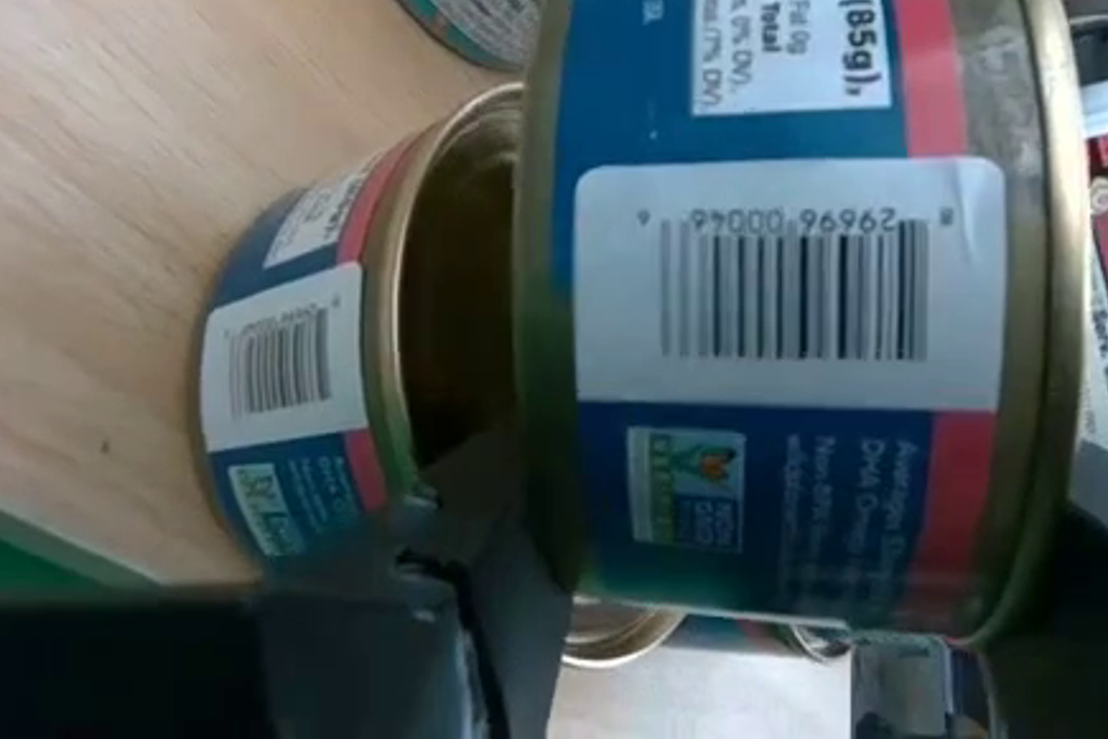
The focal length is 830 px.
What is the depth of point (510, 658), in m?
0.074
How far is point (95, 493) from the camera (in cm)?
9.6
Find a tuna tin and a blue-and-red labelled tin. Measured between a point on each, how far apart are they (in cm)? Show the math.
Tuna tin: at (352, 345), depth ~ 9.5 cm
Blue-and-red labelled tin: at (801, 205), depth ~ 6.6 cm
Difference across the image ~ 4.9 cm
Depth difference = 9.5 - 6.6 = 2.9 cm
Total distance = sqrt(difference across the image**2 + depth difference**2) = sqrt(4.9**2 + 2.9**2) = 5.7 cm
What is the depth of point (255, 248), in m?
0.113
